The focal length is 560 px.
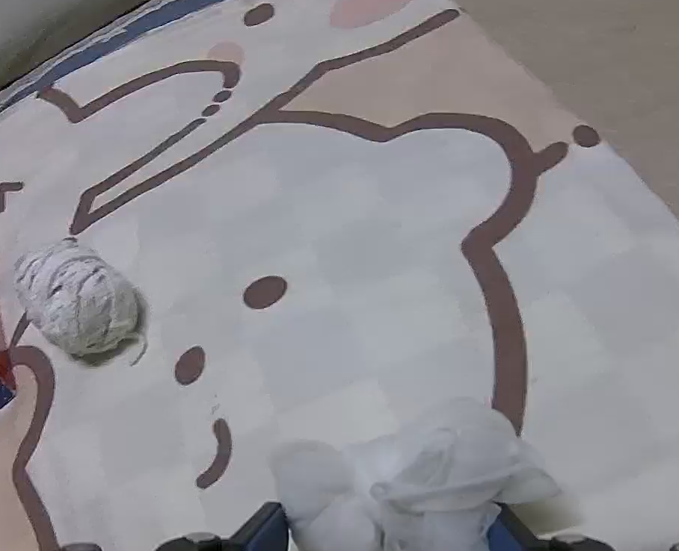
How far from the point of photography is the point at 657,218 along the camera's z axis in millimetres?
196

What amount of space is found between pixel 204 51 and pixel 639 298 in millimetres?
328

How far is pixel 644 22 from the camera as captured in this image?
300 millimetres

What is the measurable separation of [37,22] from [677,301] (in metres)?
0.612

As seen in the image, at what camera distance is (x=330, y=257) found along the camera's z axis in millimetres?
240

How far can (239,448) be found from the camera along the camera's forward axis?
19.9 centimetres

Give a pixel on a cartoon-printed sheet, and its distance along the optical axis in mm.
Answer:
(378, 248), 235 mm

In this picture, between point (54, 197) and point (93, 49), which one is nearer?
point (54, 197)

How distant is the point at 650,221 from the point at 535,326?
0.217 feet

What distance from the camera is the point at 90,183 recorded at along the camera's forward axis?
327 millimetres

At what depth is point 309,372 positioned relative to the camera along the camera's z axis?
0.210m

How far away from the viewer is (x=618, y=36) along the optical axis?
0.293m

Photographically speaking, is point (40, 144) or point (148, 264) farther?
point (40, 144)

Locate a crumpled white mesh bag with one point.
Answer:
(416,502)

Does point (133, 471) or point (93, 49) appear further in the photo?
point (93, 49)

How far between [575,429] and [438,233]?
10.0 centimetres

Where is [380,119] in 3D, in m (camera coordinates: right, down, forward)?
(0.020, -0.082, 0.283)

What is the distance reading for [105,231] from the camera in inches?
11.63

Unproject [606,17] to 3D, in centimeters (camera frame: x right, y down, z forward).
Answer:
(16.7, -17.8, 30.9)
